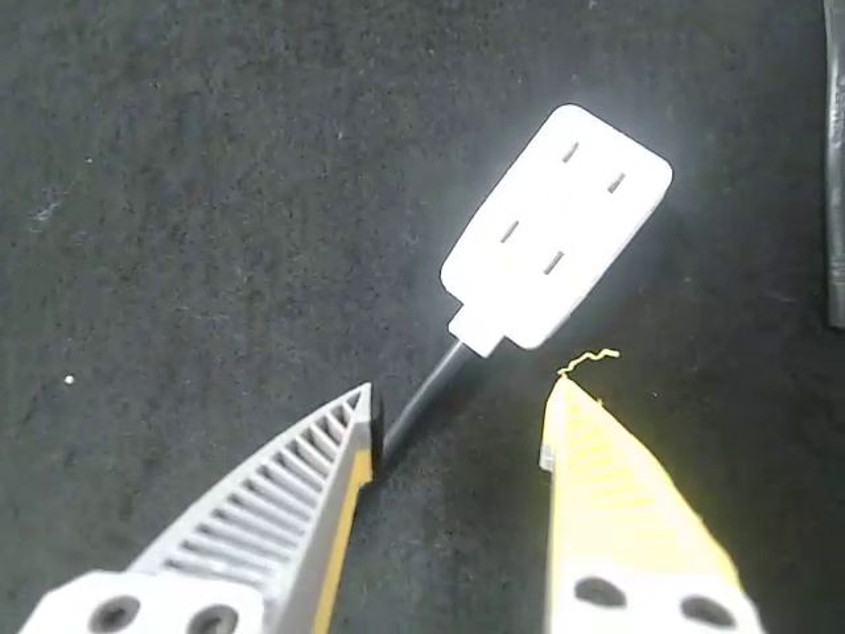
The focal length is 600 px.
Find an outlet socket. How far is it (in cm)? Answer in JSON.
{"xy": [555, 225], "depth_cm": 12.8}
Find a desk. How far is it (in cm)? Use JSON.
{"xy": [159, 200], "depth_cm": 17.2}
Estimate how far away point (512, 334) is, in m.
0.131
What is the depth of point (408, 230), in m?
0.156
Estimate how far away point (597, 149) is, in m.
0.128
